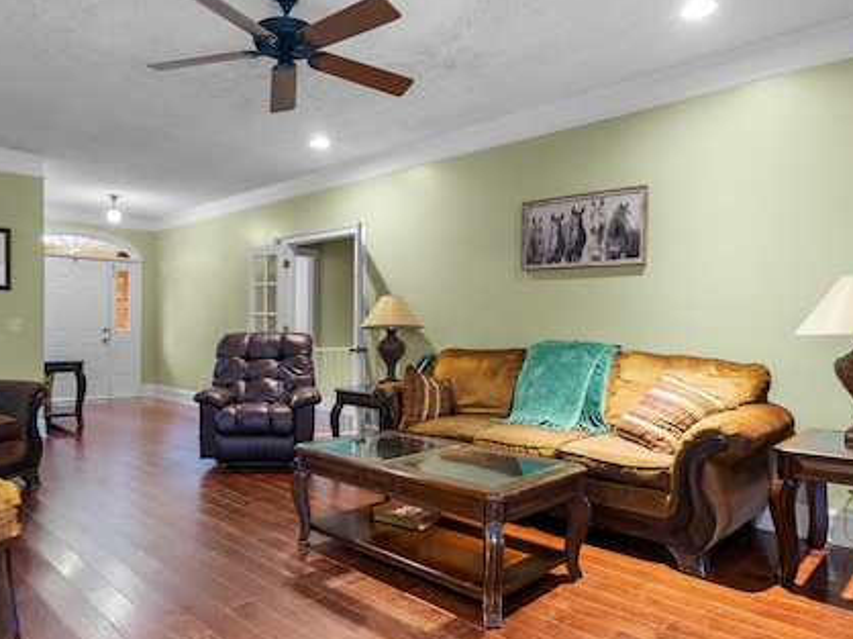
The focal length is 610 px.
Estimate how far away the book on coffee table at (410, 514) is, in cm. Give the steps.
Edge pixels: (373, 508), (436, 522)
True size ~ 32.3 cm
Size in the image = sqrt((436 - 373)**2 + (522 - 508)**2) = 65 px
Depth = focal length * true size / size in the image = 610 * 32.3 / 65 = 303.1 cm
